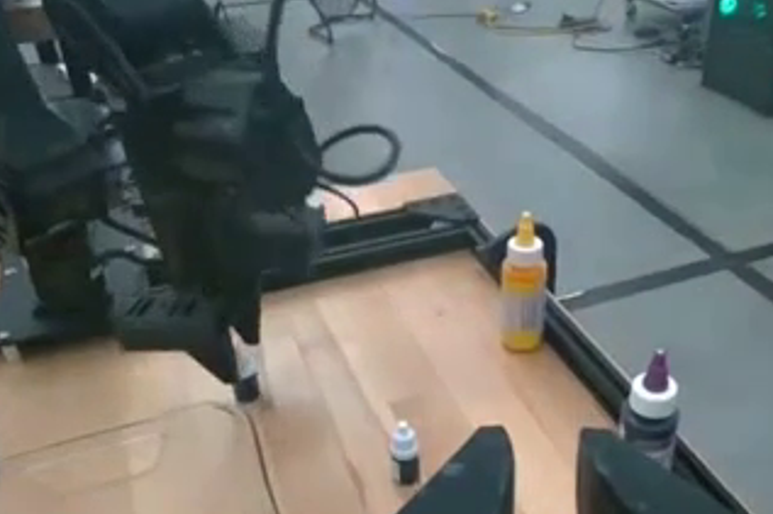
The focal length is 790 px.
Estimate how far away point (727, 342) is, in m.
2.051
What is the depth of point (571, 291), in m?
2.251
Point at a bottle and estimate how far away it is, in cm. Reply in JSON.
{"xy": [520, 281], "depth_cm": 61.5}
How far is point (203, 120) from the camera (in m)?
0.428
